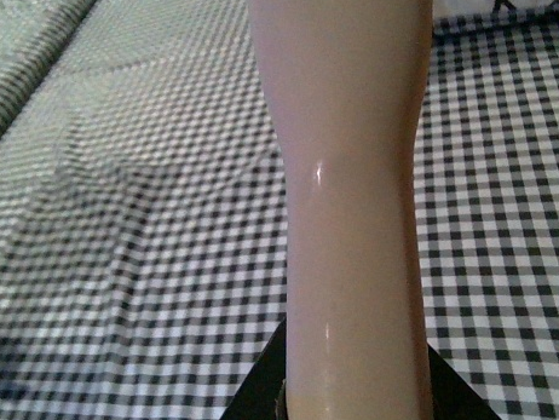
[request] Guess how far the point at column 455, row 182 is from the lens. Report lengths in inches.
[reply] 19.5
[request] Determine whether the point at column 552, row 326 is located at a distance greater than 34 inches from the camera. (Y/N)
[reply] N.
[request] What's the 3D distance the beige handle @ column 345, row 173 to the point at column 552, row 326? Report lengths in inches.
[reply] 14.3
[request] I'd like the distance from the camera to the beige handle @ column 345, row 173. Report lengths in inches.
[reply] 3.2
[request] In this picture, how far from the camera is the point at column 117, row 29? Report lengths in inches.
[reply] 43.1
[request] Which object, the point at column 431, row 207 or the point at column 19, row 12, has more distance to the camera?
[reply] point at column 19, row 12
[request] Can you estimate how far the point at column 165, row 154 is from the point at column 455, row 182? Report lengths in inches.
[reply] 16.5
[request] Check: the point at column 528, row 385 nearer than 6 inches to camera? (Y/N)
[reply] N.
